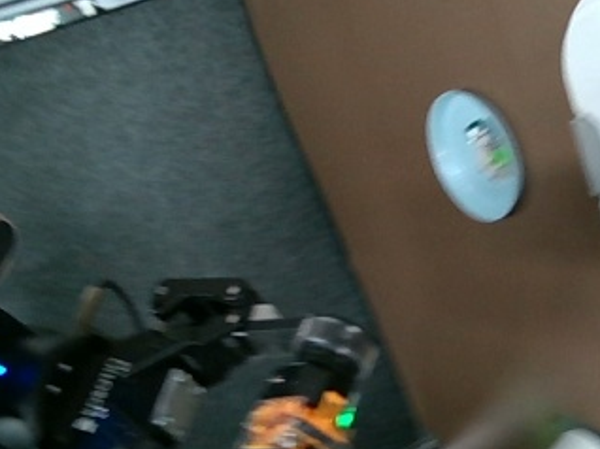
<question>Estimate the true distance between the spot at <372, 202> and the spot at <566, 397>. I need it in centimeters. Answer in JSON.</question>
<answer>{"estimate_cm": 53.0}</answer>
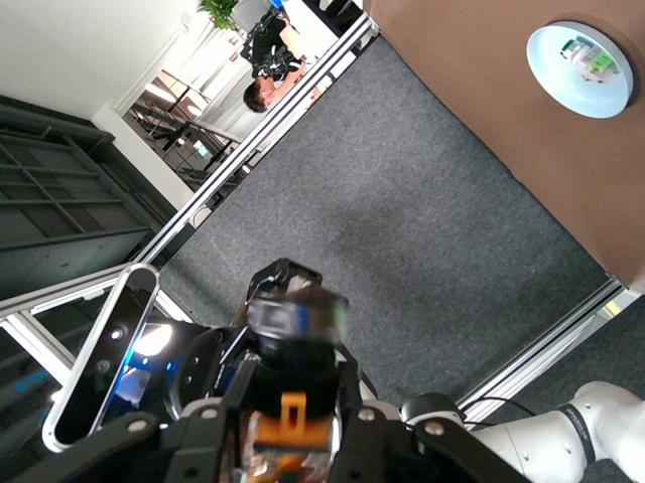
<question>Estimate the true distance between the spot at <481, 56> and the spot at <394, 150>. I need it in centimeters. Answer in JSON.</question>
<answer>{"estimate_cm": 50.7}</answer>
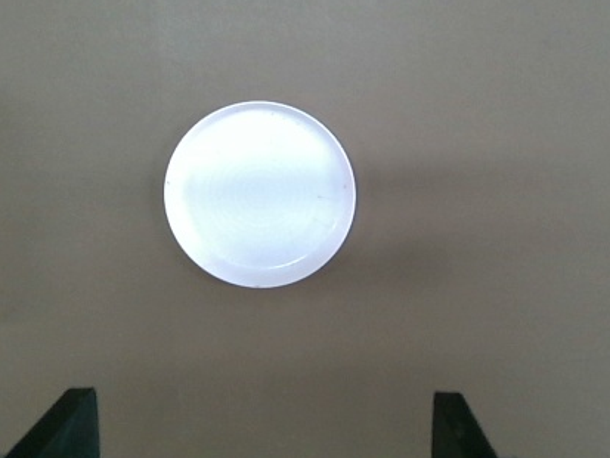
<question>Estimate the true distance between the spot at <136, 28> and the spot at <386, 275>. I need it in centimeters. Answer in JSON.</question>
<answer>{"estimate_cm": 34.5}</answer>
